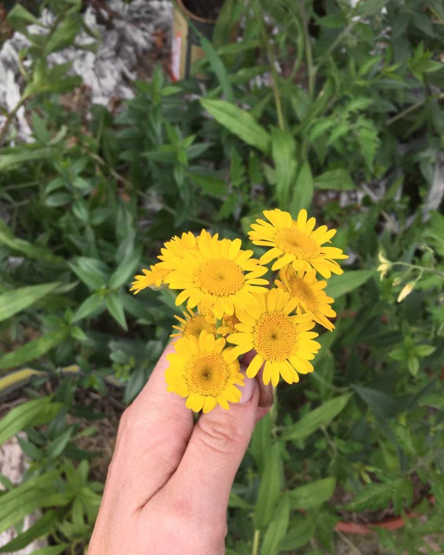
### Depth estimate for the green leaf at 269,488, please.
Estimated at 374 mm.

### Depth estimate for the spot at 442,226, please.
Estimated at 377 mm.

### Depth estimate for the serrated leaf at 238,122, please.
Estimated at 419 mm.

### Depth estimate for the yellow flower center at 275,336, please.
Estimated at 256 mm.

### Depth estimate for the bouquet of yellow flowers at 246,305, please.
Estimated at 249 mm.

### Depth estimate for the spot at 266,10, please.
Estimated at 429 mm.

